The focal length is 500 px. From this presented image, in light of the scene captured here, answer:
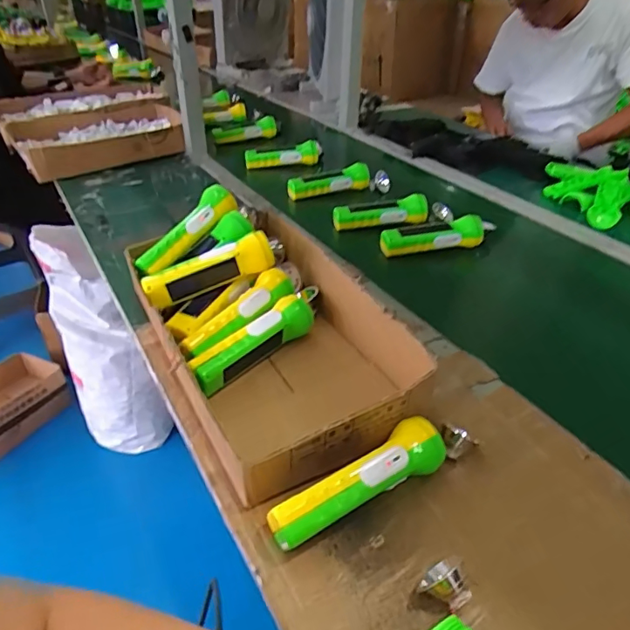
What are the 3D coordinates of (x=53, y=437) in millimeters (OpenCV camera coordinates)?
(-741, 348, 1427)

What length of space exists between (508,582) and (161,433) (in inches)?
42.96

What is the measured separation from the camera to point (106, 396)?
126.7 centimetres

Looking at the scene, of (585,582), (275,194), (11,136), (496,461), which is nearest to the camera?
(585,582)

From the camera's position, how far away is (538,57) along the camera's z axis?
1582 millimetres

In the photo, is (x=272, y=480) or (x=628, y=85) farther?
(x=628, y=85)

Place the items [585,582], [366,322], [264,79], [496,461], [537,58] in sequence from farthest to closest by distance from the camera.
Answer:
[264,79] → [537,58] → [366,322] → [496,461] → [585,582]

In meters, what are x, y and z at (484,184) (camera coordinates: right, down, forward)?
(0.372, -0.286, 1.102)

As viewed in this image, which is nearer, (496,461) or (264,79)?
(496,461)

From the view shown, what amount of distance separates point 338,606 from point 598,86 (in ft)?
5.514

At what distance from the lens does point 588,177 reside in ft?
3.282

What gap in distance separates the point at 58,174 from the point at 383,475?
3.125 ft

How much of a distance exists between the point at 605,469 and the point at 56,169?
1.068 m

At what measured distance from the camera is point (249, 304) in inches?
23.78

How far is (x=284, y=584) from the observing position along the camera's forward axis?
394mm

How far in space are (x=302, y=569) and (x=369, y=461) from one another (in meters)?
0.101

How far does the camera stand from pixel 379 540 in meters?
0.421

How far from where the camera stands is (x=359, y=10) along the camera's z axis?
1288 millimetres

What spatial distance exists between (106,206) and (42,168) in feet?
0.666

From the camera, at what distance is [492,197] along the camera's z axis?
3.561ft

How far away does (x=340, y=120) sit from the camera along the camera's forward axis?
1469mm

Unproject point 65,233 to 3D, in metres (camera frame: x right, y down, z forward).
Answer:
(-0.616, -0.202, 1.244)

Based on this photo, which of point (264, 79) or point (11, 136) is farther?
point (264, 79)
